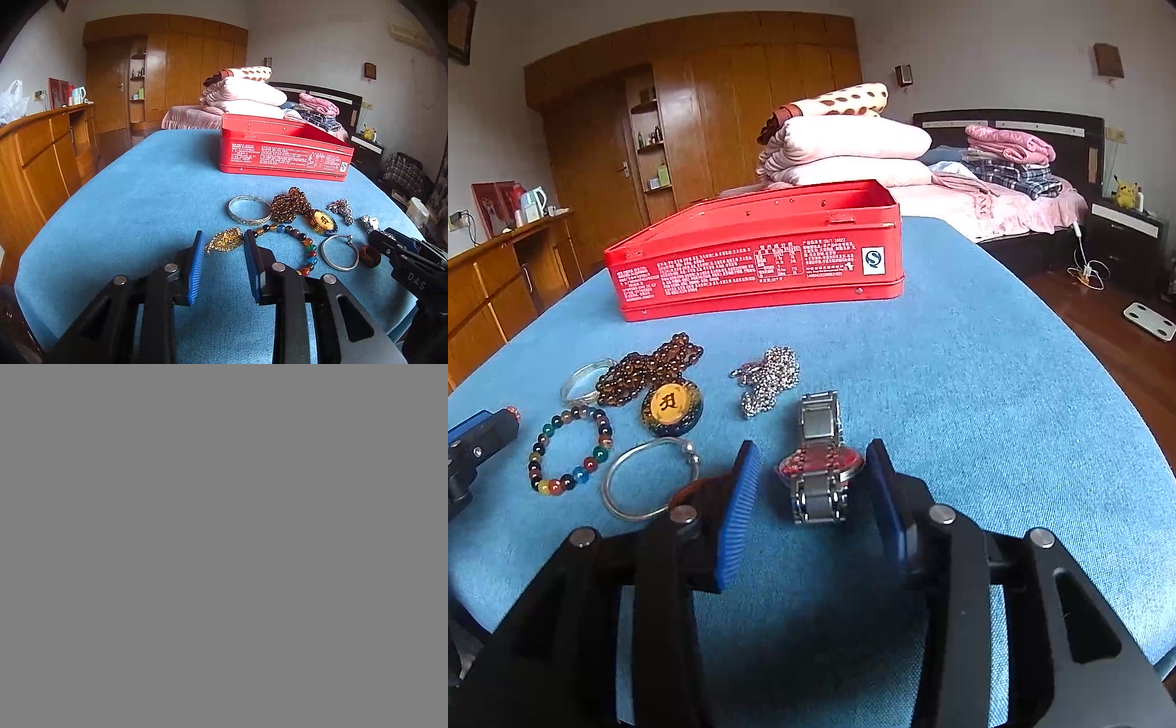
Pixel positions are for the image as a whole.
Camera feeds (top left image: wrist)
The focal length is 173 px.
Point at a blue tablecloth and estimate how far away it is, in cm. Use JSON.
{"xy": [134, 196], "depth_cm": 19.7}
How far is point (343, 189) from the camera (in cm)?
24.4
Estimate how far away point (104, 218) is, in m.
0.155
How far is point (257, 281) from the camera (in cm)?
6.5
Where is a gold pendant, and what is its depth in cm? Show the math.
Position in the image: (224, 241)
Edges: (220, 231), (227, 252)
Apparent span = sqrt((227 - 220)^2 + (252 - 231)^2) = 22 px
Real span ≈ 1.6 cm
Distance = focal length * real span / apparent span = 173 * 1.6 / 22 = 12.6 cm
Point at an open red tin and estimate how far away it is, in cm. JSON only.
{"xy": [282, 151], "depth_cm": 24.5}
